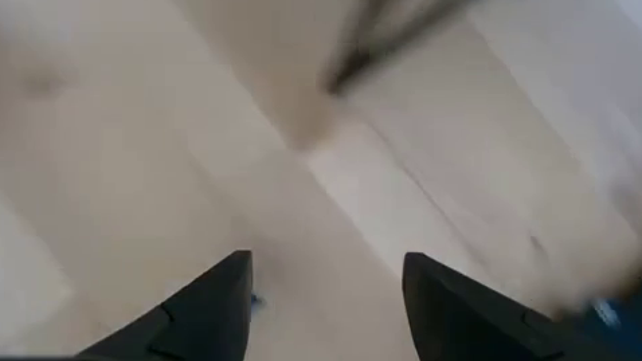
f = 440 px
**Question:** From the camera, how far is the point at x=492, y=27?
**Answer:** 0.28 m

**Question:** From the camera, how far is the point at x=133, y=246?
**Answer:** 0.23 m

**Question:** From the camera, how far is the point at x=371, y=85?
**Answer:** 0.26 m

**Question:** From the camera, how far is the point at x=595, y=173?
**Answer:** 0.28 m

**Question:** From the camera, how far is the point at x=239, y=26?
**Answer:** 0.25 m

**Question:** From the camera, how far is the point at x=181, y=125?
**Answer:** 0.24 m

